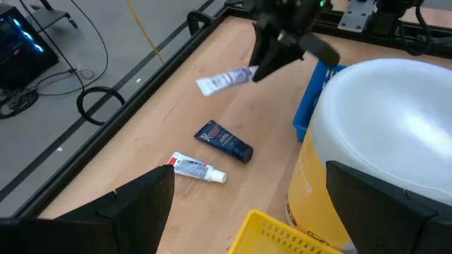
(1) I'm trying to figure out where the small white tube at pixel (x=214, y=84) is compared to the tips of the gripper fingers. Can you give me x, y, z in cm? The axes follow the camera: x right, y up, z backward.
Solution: (-3.0, 8.5, -22.6)
